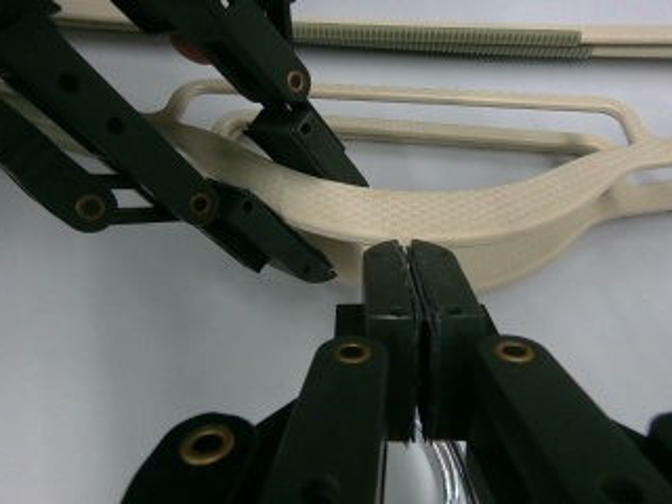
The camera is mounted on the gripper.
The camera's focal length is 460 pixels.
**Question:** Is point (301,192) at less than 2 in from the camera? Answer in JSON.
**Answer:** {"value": false}

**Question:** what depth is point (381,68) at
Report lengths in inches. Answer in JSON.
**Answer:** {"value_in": 7.8}

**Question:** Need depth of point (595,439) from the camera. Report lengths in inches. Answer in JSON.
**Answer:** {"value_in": 2.0}

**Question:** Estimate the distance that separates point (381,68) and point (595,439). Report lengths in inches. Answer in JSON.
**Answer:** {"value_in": 7.1}

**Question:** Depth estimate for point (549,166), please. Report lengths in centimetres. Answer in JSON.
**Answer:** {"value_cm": 17.3}

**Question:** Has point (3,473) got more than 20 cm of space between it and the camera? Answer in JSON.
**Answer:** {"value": false}

